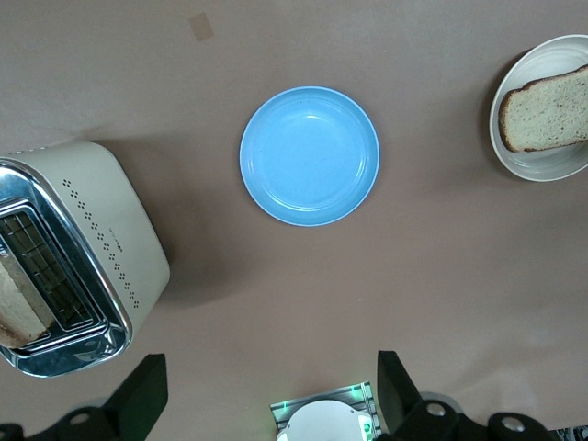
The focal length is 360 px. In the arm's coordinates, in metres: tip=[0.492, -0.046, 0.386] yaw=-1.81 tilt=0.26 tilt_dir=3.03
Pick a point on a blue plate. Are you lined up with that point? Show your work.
Blue plate: at (309, 144)
Going straight down, the gripper lands at: (280, 178)
Error right in the image ~ 0.044 m
Error up in the image ~ 0.049 m
Image right, in the arm's axes = (cos(yaw), sin(yaw)) = (cos(-1.81), sin(-1.81)) = (-0.237, -0.972)
Image up, in the arm's axes = (-sin(yaw), cos(yaw)) = (0.972, -0.237)
Move = error right * image right + error up * image up = 0.044 * (-0.237, -0.972) + 0.049 * (0.972, -0.237) = (0.037, -0.054) m
Goal = tip + move = (0.492, -0.046) + (0.037, -0.054) = (0.529, -0.100) m
Length of the move = sqrt(0.037**2 + (-0.054)**2) = 0.065 m
Lined up (within 0.02 m)? 0.065 >= 0.02, so no
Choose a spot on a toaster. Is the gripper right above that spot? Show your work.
Toaster: at (78, 238)
Going straight down, the gripper lands at: (280, 178)
Error right in the image ~ -0.209 m
Error up in the image ~ -0.018 m
Image right, in the arm's axes = (cos(yaw), sin(yaw)) = (cos(-1.81), sin(-1.81)) = (-0.237, -0.972)
Image up, in the arm's axes = (-sin(yaw), cos(yaw)) = (0.972, -0.237)
Move = error right * image right + error up * image up = -0.209 * (-0.237, -0.972) + (-0.018) * (0.972, -0.237) = (0.032, 0.207) m
Goal = tip + move = (0.492, -0.046) + (0.032, 0.207) = (0.524, 0.161) m
Length of the move = sqrt(0.032**2 + 0.207**2) = 0.209 m
Lined up (within 0.02 m)? 0.209 >= 0.02, so no
